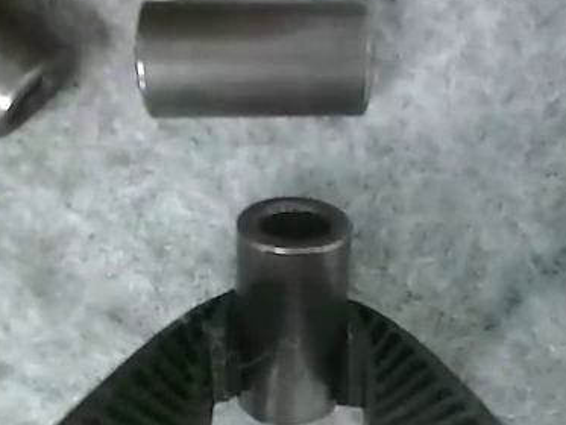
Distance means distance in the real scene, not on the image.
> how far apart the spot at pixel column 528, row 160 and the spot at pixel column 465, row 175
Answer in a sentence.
They're about 0.012 metres apart.
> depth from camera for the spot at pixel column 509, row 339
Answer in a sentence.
It's 0.126 metres away.
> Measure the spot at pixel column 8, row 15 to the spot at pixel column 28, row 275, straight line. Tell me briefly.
Roughly 0.045 metres in a straight line.
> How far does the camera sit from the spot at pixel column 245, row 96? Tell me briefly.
0.103 metres from the camera.
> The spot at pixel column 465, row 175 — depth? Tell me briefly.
About 0.121 metres.
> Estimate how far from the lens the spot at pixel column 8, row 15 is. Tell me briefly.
Approximately 0.105 metres.
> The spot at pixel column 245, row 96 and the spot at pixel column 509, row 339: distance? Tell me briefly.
Around 0.068 metres, point to point.
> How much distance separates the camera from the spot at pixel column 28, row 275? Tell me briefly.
Depth: 0.124 metres.
